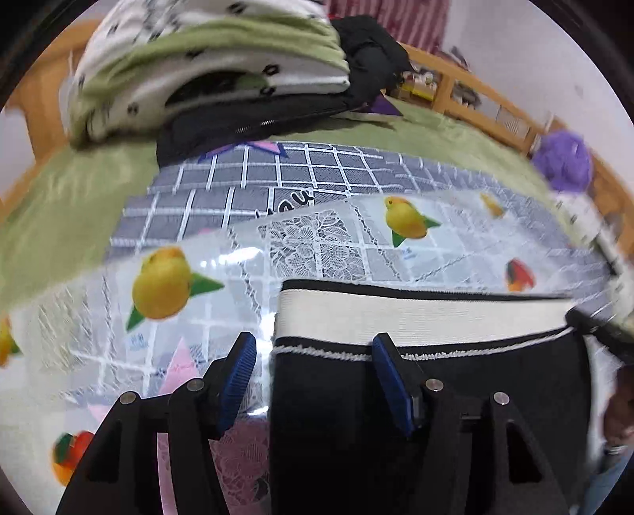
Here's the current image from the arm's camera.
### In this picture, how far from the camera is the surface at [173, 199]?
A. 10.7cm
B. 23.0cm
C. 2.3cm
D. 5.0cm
B

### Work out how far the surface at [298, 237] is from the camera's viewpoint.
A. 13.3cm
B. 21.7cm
B

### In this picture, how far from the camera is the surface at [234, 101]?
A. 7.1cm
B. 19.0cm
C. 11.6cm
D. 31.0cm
D

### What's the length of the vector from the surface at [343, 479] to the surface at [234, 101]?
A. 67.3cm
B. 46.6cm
B

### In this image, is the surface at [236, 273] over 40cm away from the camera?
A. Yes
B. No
B

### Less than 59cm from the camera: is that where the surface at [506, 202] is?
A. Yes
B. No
A

